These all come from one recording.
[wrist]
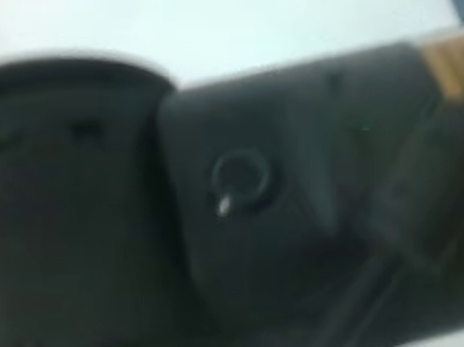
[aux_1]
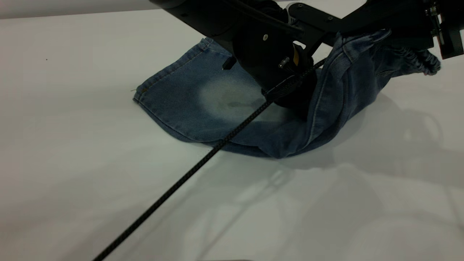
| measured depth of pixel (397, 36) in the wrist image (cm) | 44 |
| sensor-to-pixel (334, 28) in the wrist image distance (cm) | 48 |
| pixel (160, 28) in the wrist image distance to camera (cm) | 63 |
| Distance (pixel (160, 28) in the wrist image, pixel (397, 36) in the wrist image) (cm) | 23 |
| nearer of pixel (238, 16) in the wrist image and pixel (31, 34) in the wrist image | pixel (238, 16) in the wrist image |
